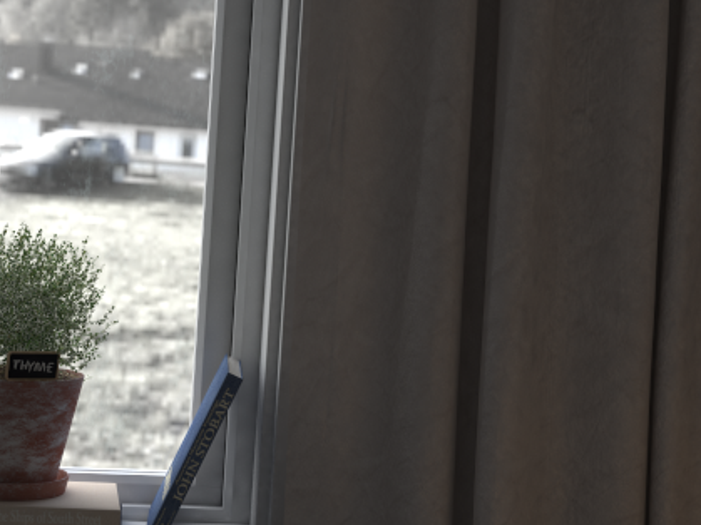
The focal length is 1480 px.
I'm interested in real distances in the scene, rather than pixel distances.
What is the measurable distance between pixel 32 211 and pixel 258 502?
46 centimetres

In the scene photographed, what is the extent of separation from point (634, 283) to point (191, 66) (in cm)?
62

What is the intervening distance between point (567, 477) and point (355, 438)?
0.83 feet

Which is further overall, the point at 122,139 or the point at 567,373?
the point at 122,139

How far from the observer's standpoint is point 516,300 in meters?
1.65

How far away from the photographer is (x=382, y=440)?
1714 mm

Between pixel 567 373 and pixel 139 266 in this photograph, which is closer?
pixel 567 373

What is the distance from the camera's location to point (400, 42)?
5.59ft

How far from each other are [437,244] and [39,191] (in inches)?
20.7

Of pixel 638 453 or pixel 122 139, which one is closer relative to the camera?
pixel 638 453

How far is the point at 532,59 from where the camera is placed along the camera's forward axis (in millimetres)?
1649

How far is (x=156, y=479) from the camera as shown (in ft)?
6.15

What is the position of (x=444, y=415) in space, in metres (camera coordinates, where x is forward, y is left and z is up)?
(1.67, -0.11, -0.17)

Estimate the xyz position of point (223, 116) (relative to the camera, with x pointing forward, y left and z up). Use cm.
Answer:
(186, 16, 18)

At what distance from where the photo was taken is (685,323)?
1.71 meters

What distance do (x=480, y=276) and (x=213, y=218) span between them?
0.35m

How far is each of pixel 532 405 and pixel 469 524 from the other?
0.17 m

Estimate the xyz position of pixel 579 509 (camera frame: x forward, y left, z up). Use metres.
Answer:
(1.72, -0.27, -0.29)

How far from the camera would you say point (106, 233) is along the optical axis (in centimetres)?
187

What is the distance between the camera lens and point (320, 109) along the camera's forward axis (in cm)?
169

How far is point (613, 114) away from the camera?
1708mm
